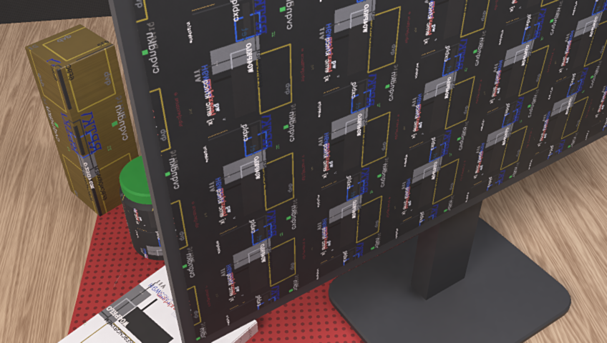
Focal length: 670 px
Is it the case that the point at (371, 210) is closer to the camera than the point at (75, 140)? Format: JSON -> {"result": true}
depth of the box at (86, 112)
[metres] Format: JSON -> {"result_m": 0.732}
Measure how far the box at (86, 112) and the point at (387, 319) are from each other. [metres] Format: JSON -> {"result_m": 0.391}
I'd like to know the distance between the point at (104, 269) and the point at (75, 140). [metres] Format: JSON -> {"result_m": 0.149}
